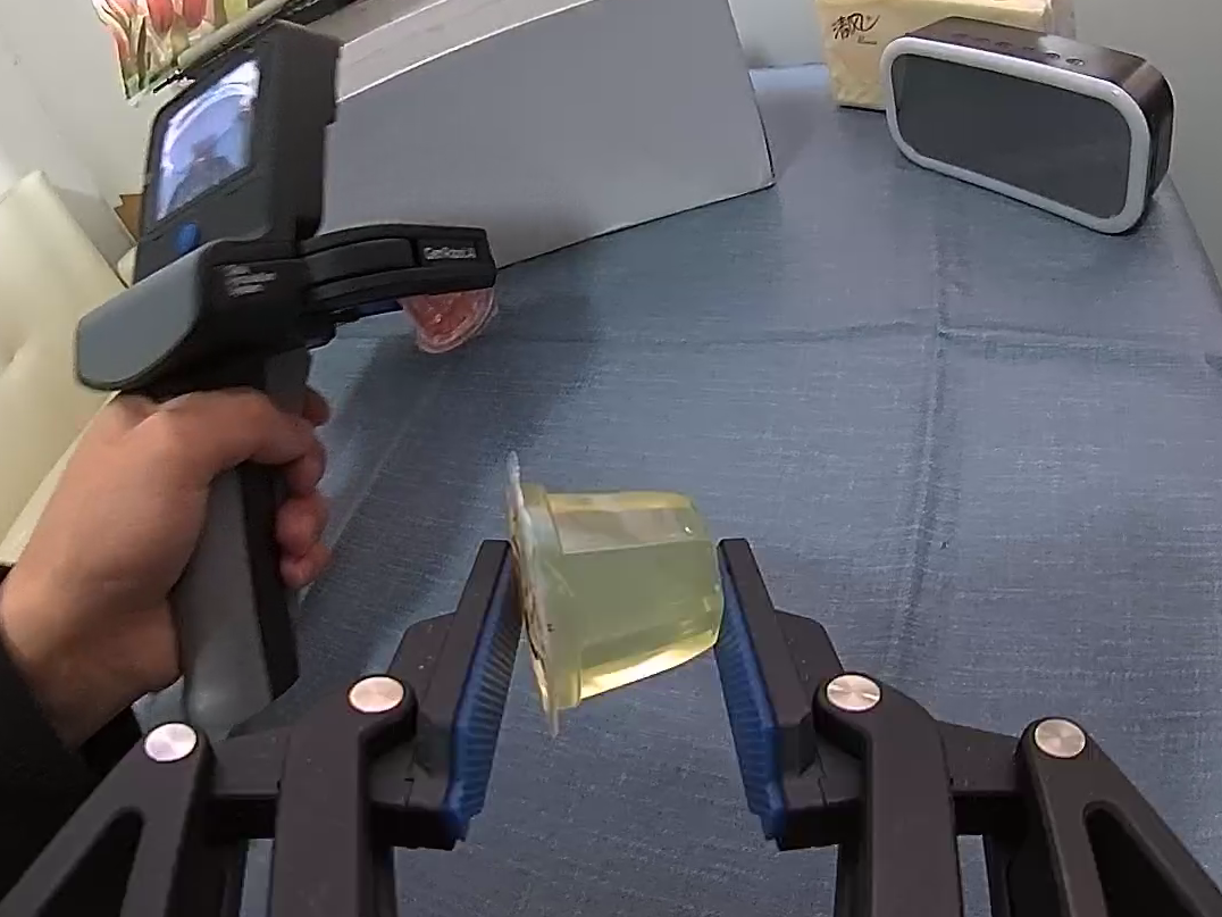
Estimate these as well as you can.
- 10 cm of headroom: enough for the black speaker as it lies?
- yep
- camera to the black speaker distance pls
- Somewhere near 22.2 cm.
